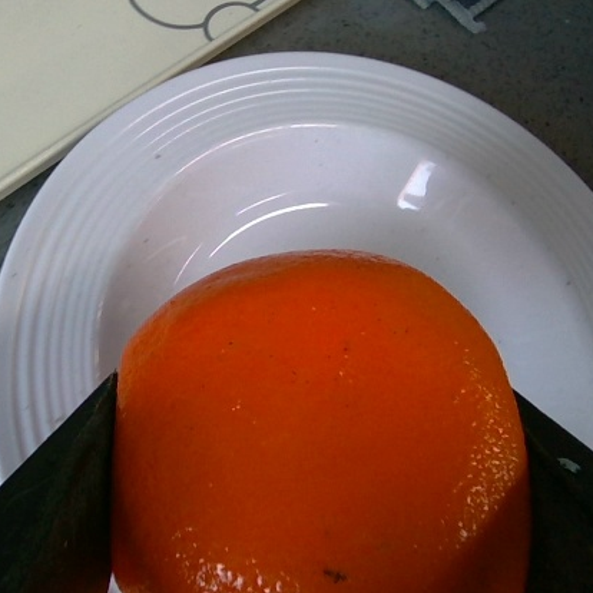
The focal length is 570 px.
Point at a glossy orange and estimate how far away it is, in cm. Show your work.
Position in the image: (320, 443)
Endpoints: (116, 428), (520, 428)
Apparent size = 520 − 116 = 404 px
Physical size ≈ 5.8 cm
Distance from the camera = focal length × physical size / apparent size = 570 × 5.8 / 404 = 8.2 cm
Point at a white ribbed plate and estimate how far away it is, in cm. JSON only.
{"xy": [259, 155], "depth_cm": 20.1}
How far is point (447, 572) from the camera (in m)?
0.07
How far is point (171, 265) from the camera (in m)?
0.19
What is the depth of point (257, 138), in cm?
19.9
